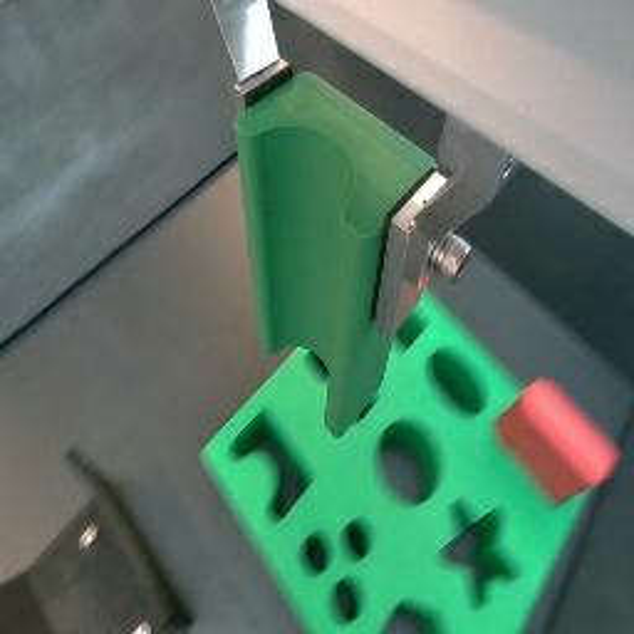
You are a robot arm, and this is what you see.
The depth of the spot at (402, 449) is 36.1 centimeters.
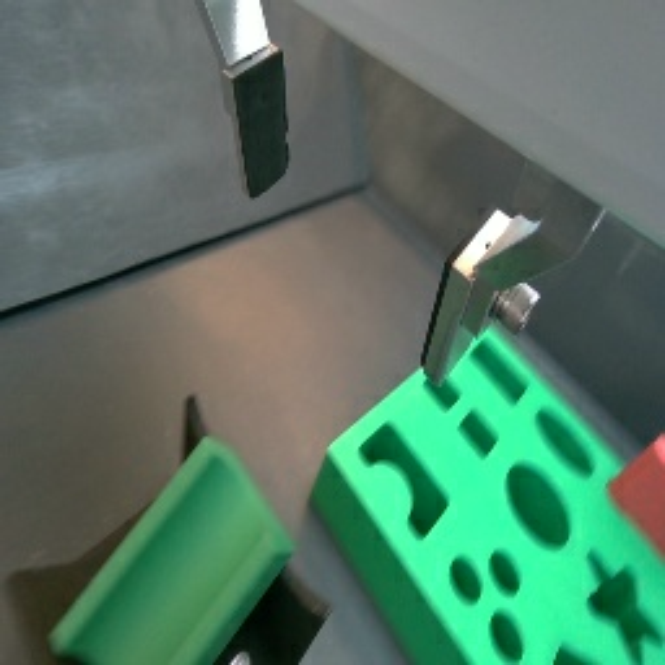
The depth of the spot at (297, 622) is 21.3 centimeters.
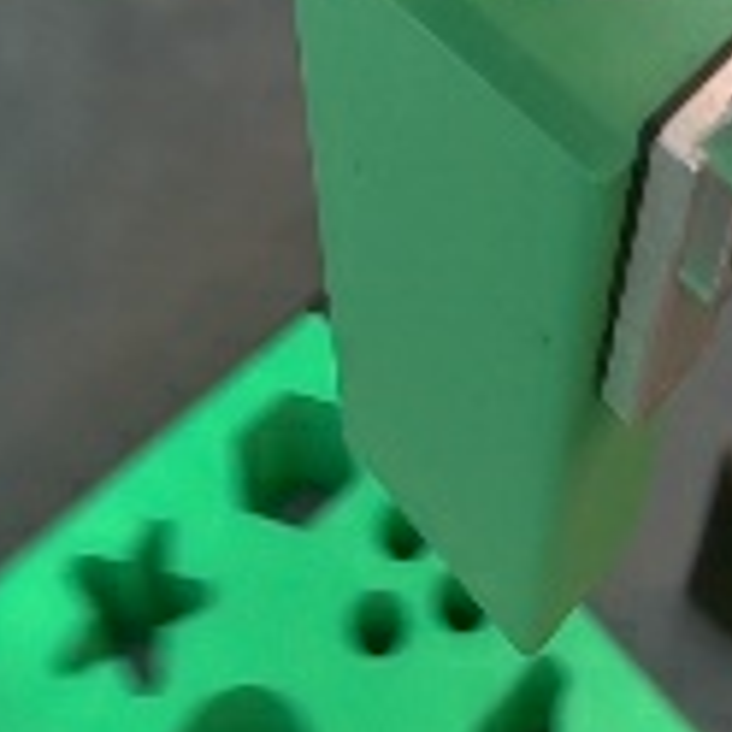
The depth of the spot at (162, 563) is 37.3 centimeters.
